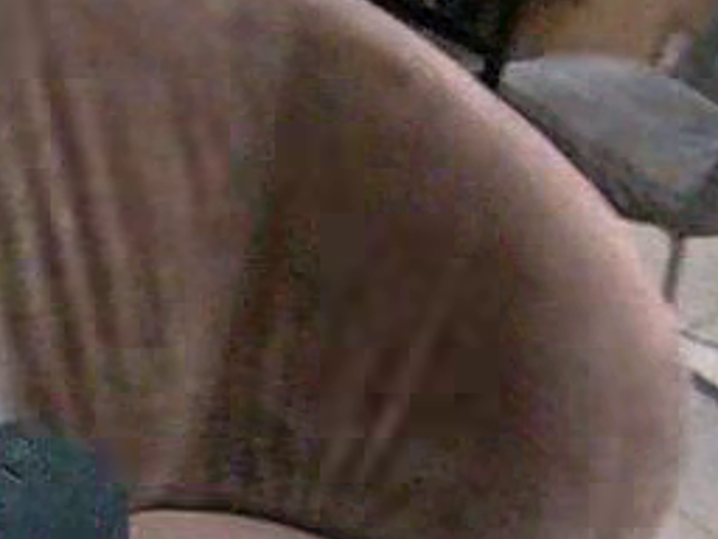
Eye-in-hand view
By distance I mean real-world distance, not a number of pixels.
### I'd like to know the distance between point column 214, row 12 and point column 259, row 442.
272 mm.

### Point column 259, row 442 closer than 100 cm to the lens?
Yes.

